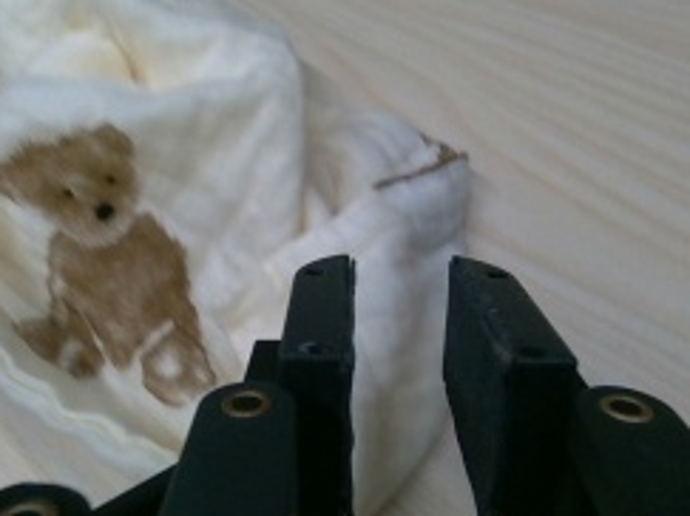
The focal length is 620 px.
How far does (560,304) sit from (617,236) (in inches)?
1.07

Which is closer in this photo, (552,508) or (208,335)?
(552,508)

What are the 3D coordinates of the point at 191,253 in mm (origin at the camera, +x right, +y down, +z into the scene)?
(-40, -1, 160)

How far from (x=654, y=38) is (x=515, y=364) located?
0.179 metres

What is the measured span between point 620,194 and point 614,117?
2.9cm

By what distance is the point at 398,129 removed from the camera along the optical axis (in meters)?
0.186

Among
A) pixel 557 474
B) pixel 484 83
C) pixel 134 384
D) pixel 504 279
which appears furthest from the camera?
pixel 484 83

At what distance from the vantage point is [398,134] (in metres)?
0.185

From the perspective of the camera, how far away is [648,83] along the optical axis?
0.640ft

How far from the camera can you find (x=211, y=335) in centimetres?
15.0

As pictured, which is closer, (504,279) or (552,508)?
(552,508)

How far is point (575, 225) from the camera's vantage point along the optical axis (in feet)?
0.559

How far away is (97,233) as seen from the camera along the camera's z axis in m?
0.156

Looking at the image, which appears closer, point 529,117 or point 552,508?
point 552,508

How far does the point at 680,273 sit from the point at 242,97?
0.121 metres

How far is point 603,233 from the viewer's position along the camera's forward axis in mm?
168

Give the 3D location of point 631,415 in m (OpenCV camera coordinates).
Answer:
(0.032, 0.017, 0.068)

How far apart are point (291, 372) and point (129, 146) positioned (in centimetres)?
9.8

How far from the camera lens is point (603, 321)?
155 mm

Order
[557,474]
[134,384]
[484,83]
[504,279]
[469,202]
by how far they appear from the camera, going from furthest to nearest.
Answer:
[484,83] > [469,202] > [134,384] > [504,279] > [557,474]

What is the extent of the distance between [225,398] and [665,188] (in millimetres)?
151

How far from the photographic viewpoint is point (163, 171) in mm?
155

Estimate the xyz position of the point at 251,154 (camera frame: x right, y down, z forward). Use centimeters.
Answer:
(-2.5, -2.8, 16.4)
